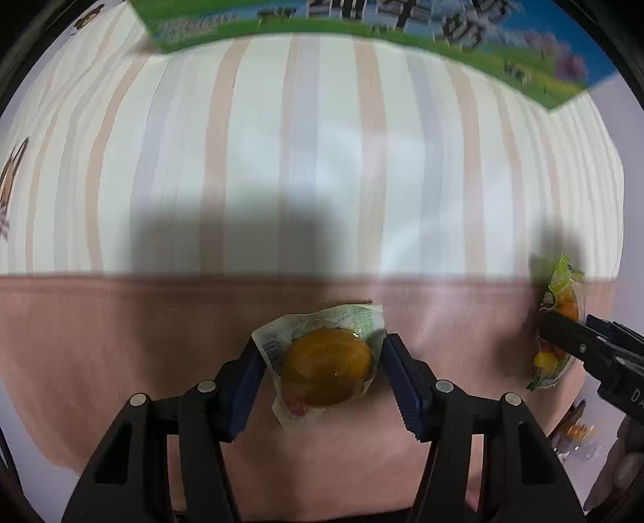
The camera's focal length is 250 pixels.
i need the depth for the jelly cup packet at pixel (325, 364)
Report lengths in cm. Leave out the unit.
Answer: 8.8
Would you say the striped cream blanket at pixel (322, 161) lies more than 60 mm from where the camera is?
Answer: yes
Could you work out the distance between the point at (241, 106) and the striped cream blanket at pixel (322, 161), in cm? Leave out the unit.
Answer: 4.9
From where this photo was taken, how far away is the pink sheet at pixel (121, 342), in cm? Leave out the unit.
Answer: 10.2
